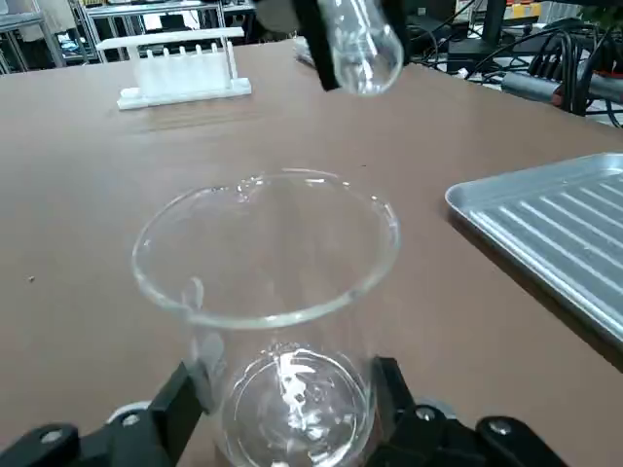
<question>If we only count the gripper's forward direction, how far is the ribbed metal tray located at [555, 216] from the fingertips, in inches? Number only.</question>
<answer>5.2</answer>
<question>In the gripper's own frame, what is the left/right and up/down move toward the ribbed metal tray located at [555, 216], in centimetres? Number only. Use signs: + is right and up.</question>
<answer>[+18.9, +5.4]</answer>
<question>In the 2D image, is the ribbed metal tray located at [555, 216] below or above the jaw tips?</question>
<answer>above</answer>
